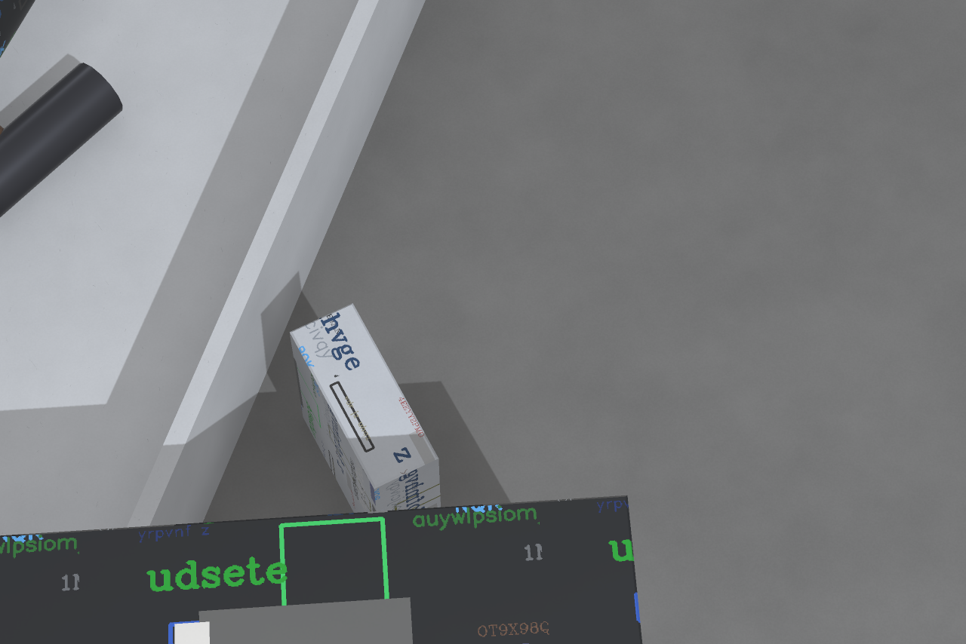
the spot at pixel (339, 507) to the box at (362, 417) dist:
8 centimetres
the box at (362, 417) depth value:
96 centimetres
the spot at pixel (157, 324) range from camera:
107 centimetres
